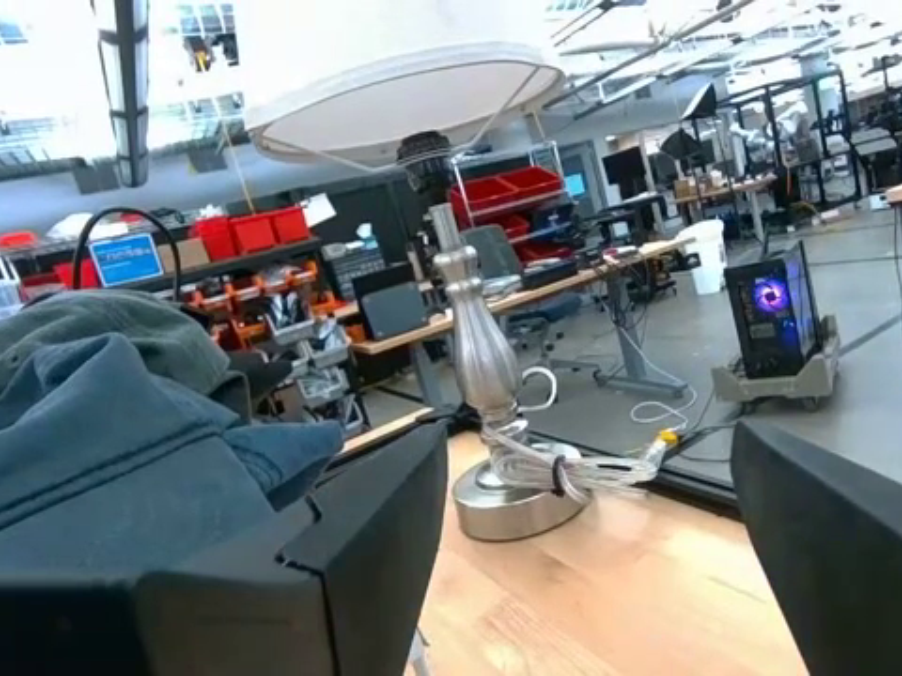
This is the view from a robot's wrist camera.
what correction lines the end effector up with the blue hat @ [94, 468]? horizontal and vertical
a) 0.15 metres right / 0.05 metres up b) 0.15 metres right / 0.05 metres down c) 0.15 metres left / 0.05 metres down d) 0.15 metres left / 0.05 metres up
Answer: c
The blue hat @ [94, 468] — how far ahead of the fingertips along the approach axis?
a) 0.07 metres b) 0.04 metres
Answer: a
